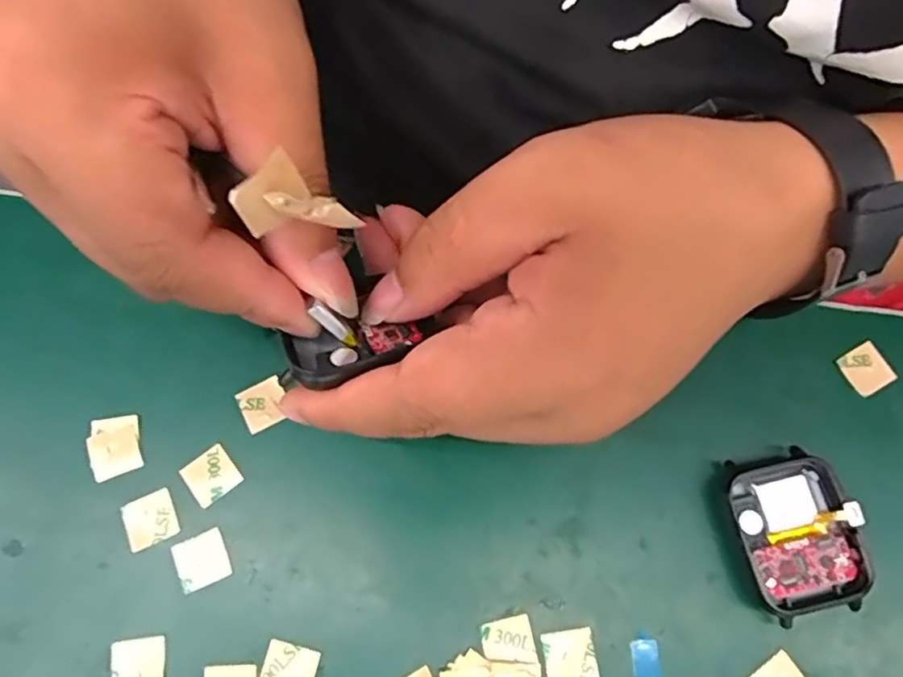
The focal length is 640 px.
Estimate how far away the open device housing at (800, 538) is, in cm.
19.8
